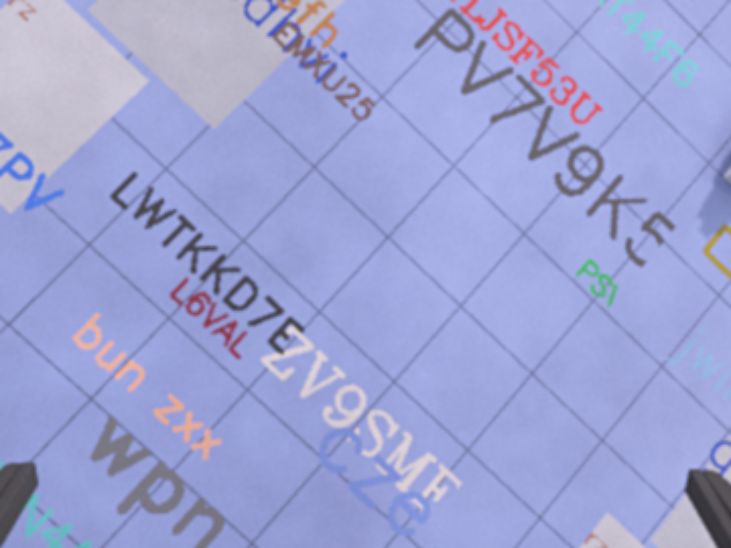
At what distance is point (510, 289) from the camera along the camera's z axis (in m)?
0.268

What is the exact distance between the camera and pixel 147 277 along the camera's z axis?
0.248m

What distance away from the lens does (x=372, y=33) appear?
0.264 metres

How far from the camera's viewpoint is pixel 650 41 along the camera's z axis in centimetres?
28.1

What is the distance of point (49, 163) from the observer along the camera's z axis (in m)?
0.245

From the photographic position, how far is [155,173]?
250mm
